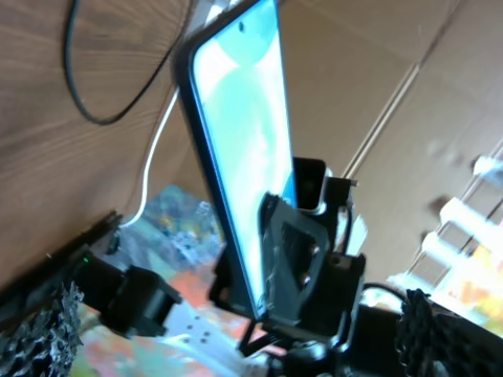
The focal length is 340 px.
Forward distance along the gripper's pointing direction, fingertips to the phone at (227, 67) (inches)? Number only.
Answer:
2.2
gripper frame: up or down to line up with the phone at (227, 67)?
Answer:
up
